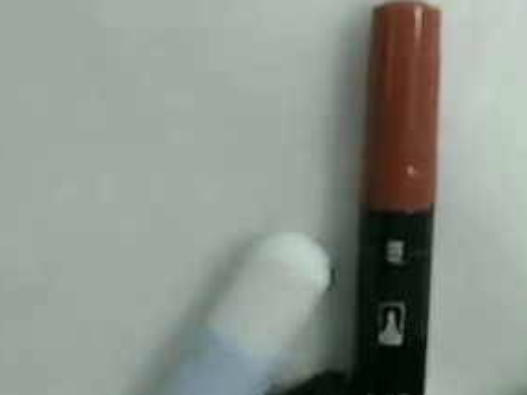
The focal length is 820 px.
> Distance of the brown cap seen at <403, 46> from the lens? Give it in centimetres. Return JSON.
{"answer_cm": 11.9}
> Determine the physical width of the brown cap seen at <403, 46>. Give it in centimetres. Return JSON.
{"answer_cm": 1.0}
